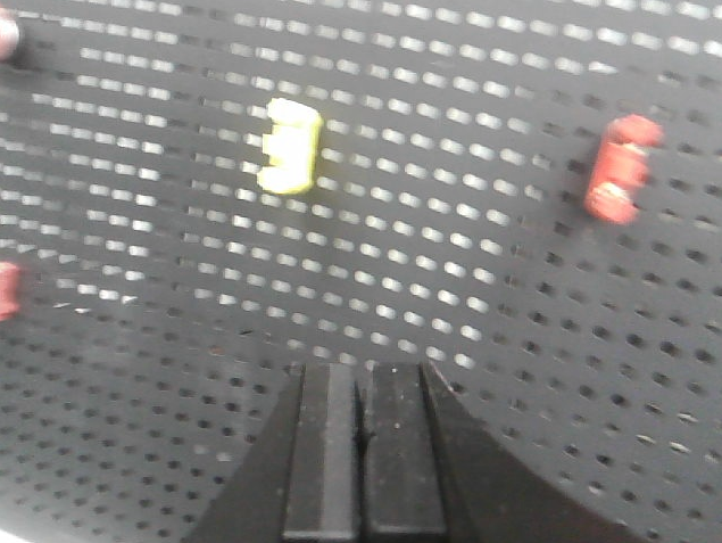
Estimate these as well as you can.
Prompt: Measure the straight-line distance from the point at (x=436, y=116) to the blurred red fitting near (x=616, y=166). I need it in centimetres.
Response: 9.5 centimetres

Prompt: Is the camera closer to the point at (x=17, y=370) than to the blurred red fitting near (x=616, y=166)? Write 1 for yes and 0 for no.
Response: 0

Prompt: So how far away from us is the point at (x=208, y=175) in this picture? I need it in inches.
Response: 13.3 inches

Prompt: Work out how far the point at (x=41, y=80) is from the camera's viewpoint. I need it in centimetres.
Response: 35.8 centimetres

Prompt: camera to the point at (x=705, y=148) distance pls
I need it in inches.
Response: 10.9 inches

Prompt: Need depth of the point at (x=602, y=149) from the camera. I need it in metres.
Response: 0.287 metres

